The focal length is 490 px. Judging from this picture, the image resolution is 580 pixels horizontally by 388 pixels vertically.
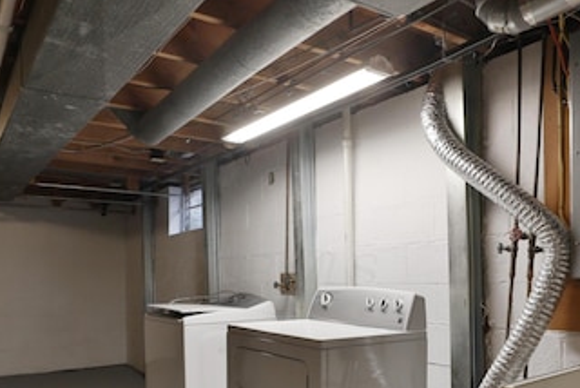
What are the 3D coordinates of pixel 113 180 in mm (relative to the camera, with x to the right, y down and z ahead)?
(-2207, -140, 6076)

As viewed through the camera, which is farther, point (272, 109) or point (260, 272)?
point (260, 272)

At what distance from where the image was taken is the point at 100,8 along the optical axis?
1743mm

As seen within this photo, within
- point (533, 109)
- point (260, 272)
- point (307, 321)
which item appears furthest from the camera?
point (260, 272)

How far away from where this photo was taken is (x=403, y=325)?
7.62 ft

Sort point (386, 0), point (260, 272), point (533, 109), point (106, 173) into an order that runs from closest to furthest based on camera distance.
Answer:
point (386, 0) < point (533, 109) < point (260, 272) < point (106, 173)

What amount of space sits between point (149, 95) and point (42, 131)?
73cm

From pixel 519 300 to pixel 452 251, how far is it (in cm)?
38

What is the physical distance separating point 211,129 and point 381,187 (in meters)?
1.61

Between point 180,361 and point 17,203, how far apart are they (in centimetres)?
425

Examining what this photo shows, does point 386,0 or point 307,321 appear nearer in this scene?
point 386,0

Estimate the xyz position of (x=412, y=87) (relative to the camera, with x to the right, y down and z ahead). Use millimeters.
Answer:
(662, -557, 2876)

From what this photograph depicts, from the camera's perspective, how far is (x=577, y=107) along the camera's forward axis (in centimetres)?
209

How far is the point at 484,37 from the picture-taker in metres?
2.42

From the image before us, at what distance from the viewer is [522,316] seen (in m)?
1.97

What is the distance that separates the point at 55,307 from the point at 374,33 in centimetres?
555

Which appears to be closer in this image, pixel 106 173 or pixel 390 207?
pixel 390 207

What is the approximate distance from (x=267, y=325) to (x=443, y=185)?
3.81 ft

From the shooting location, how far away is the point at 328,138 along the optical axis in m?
3.38

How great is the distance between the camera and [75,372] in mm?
5902

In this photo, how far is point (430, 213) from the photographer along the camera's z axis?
266cm

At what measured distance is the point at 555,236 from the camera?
6.48 ft

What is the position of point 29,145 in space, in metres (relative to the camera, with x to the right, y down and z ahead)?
(-1.74, -0.30, 3.27)
